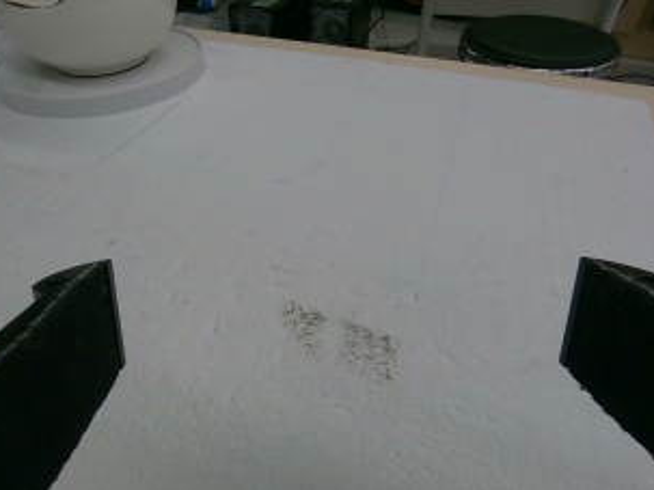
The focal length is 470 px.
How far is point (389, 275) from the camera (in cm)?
21.5
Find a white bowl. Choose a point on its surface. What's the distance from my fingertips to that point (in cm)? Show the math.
Where the fingertips would meet: at (327, 294), depth ≈ 11.2 cm
White bowl: at (89, 37), depth ≈ 31.9 cm
Forward = object depth - fingertip depth = 31.9 - 11.2 = 20.7 cm
Right of the fingertips ≈ -14.6 cm
Down from the fingertips ≈ -16.1 cm
Total distance = √(forward² + right² + down²) = √(20.7² + (-14.6)² + (-16.1)²) = 30.0 cm
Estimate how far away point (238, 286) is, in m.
0.211
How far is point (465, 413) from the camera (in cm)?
16.4
